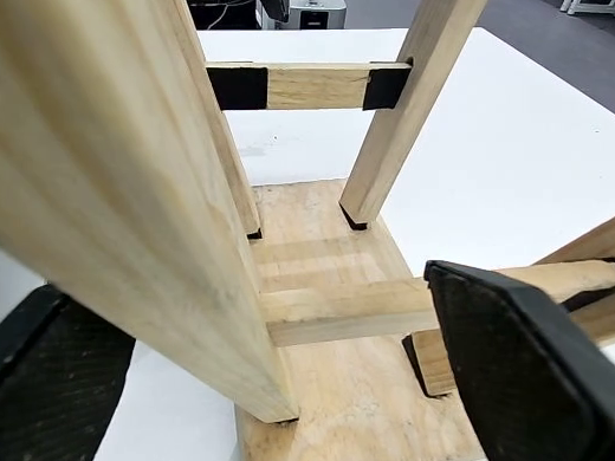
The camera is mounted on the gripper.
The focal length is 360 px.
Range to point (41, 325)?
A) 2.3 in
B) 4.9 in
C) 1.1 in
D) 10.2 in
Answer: A
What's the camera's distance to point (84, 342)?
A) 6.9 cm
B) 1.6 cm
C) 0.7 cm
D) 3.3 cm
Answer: A
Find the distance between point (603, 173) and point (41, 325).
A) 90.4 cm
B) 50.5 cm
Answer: B
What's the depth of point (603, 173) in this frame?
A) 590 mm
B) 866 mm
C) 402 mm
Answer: C
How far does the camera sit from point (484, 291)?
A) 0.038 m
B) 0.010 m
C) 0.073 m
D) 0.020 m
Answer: C
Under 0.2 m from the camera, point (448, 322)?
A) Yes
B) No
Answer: A
